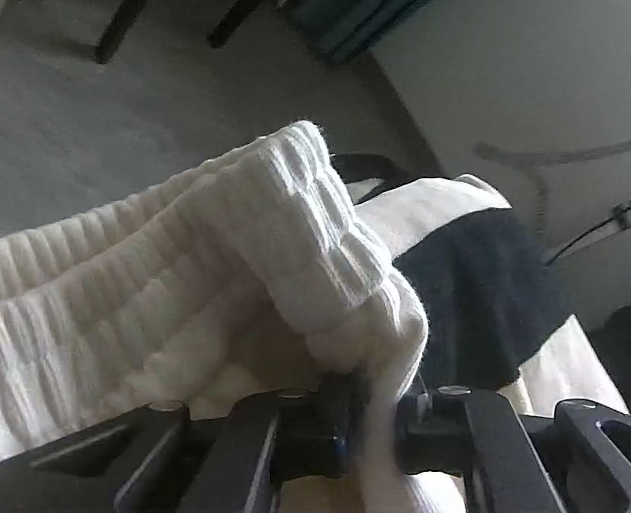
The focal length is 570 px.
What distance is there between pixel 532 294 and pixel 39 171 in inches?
31.98

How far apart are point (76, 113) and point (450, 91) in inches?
37.73

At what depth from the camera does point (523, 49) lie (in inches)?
51.15

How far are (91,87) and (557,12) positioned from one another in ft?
3.58

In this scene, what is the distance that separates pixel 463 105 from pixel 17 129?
109.4 centimetres

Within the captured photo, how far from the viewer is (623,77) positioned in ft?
3.85

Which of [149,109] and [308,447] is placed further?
[149,109]

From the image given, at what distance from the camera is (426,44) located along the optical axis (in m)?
1.45

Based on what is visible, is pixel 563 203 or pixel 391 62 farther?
pixel 391 62

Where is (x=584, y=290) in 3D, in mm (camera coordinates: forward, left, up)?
(1336, -686, -92)

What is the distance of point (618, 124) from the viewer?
3.967ft

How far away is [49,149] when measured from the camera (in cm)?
89.6

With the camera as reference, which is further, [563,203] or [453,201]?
[563,203]

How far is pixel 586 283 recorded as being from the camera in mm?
1328

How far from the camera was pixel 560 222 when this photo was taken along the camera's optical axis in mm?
1324

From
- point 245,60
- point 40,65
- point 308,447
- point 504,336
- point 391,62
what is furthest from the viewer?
point 391,62

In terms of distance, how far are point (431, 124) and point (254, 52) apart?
522 millimetres

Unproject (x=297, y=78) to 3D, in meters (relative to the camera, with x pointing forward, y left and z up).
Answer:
(1.403, 0.051, 0.452)

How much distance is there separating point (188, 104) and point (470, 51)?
0.75 metres

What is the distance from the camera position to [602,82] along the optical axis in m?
1.21

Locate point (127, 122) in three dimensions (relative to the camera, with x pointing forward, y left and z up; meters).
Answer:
(1.023, 0.363, 0.251)

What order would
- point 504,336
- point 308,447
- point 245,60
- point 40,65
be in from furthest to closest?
point 245,60 > point 40,65 > point 504,336 > point 308,447

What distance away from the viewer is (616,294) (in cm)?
128.4
